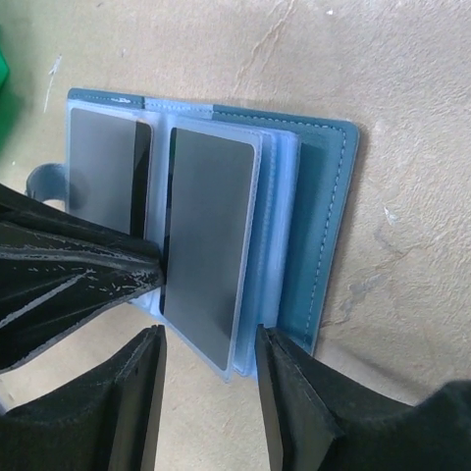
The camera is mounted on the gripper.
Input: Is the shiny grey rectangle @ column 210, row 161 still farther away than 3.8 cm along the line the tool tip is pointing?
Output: Yep.
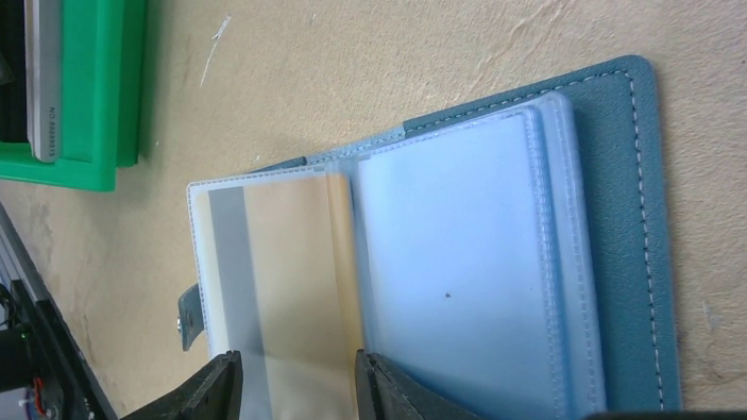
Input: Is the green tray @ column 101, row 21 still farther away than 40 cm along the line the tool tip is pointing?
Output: Nope.
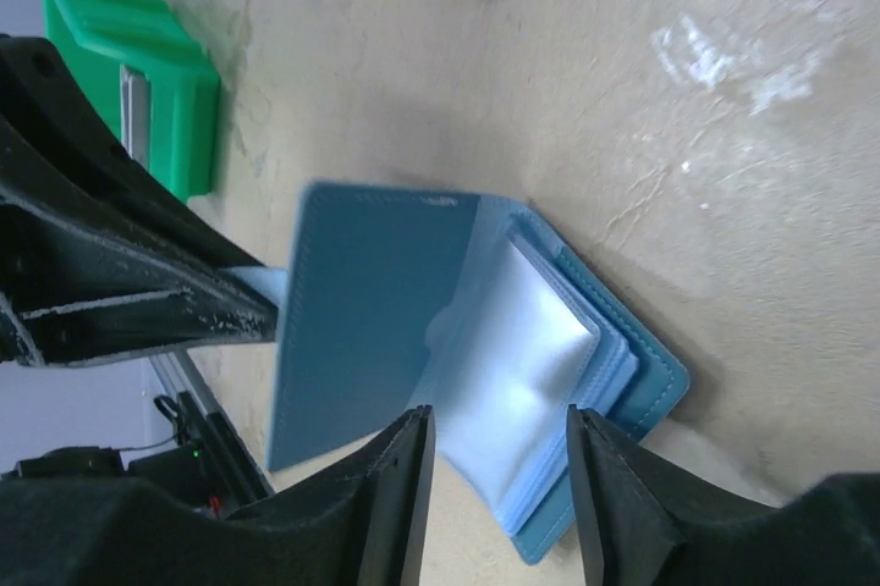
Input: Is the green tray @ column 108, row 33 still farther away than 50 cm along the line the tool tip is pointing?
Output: Nope.
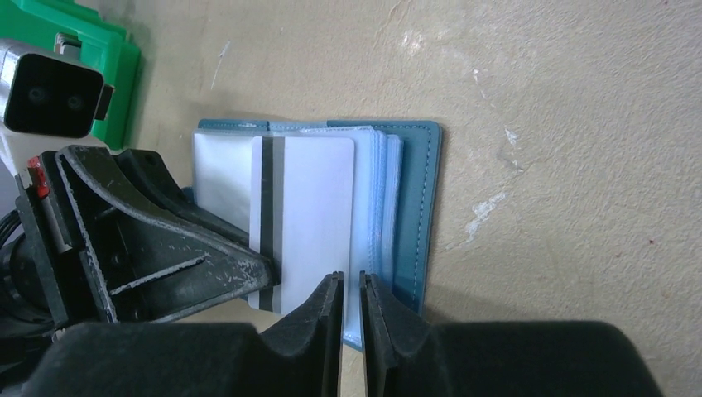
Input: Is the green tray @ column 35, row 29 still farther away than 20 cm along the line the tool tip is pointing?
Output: Yep.
